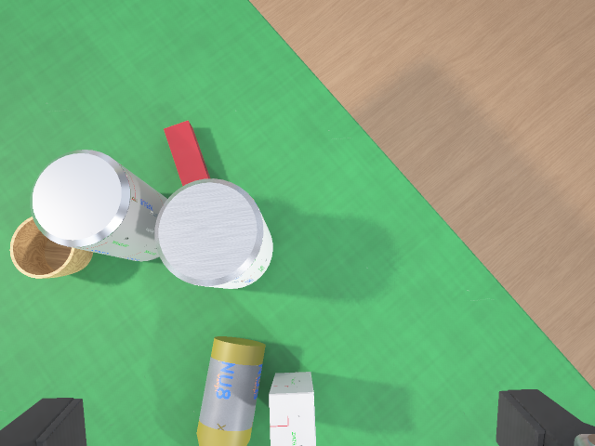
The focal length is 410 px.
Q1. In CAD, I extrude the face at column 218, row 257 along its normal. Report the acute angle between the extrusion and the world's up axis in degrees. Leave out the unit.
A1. 0

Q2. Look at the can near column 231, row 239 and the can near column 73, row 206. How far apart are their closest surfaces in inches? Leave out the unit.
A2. 0.6

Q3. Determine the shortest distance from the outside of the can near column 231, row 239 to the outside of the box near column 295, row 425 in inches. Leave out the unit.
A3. 3.2

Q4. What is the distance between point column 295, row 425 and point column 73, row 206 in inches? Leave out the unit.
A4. 8.2

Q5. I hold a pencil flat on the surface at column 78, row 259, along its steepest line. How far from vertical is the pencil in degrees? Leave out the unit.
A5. 6

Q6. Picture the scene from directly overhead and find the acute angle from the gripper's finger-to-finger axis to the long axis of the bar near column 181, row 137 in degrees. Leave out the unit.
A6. 70

